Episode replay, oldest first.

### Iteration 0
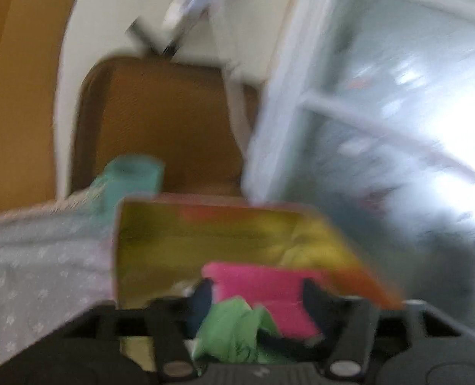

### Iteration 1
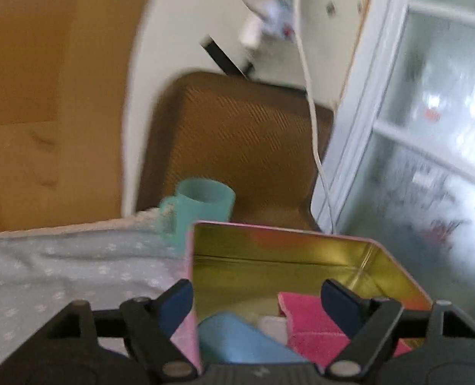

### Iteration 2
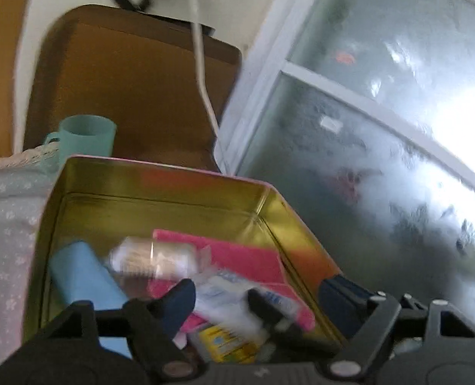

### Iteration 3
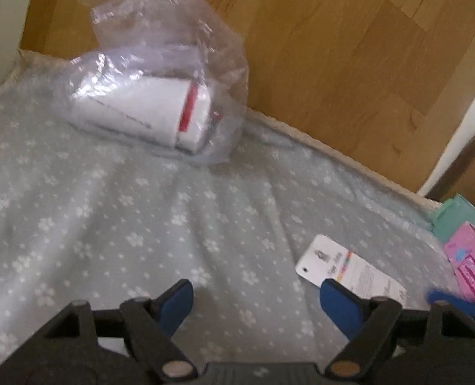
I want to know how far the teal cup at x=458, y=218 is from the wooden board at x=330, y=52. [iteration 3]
about 15.3 inches
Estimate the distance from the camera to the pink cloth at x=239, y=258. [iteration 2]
about 13.8 inches
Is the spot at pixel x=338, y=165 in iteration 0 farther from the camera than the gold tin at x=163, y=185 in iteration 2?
yep
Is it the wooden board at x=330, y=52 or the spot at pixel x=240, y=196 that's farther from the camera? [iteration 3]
the wooden board at x=330, y=52
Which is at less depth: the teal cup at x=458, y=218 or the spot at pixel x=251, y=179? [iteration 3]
the spot at pixel x=251, y=179
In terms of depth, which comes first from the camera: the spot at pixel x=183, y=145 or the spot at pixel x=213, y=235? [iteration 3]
the spot at pixel x=213, y=235
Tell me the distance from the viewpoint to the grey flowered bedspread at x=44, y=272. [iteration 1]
about 11.4 inches
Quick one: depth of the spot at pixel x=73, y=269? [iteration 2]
about 8.1 inches
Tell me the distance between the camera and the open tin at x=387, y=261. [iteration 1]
about 15.2 inches
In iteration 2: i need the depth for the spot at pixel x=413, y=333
about 3.0 inches
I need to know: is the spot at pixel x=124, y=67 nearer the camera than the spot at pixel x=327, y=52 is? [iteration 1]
yep
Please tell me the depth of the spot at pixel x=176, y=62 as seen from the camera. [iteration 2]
about 14.8 inches
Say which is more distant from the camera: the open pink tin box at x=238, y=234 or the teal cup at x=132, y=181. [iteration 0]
the open pink tin box
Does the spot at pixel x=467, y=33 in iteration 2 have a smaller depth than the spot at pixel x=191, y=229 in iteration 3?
nope
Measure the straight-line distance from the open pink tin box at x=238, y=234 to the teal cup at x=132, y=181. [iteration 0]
about 6.8 inches
